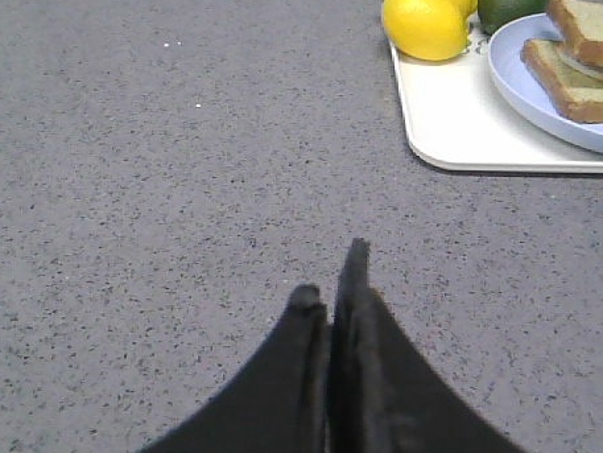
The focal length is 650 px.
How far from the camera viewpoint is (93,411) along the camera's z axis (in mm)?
326

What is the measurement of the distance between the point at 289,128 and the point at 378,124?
0.231 feet

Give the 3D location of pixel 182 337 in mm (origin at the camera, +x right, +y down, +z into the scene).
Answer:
(-63, 59, 358)

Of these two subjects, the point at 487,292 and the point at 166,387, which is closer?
the point at 166,387

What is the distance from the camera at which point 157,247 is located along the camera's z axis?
406mm

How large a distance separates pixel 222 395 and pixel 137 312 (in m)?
0.301

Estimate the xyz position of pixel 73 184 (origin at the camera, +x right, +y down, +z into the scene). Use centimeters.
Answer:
(-15.4, -2.9, 44.9)

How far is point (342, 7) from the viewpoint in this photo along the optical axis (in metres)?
0.665

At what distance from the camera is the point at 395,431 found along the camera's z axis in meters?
0.071

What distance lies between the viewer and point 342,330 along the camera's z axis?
10.9 cm

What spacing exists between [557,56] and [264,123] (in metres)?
0.260

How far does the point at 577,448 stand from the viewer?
1.024 feet

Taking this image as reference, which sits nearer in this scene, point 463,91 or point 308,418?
point 308,418

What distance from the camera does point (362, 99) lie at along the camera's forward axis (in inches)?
21.06

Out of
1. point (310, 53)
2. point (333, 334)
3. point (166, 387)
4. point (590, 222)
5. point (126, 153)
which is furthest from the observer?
point (310, 53)

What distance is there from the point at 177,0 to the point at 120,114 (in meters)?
0.210

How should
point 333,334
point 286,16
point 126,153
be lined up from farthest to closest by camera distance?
1. point 286,16
2. point 126,153
3. point 333,334

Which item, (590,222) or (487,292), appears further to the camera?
(590,222)

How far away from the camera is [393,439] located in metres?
0.070

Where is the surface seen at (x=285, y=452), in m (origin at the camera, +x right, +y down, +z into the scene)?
(-0.001, 0.022, 0.066)

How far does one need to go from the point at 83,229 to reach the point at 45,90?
175 millimetres

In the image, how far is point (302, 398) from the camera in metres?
0.080

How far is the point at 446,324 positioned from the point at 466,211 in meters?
0.100
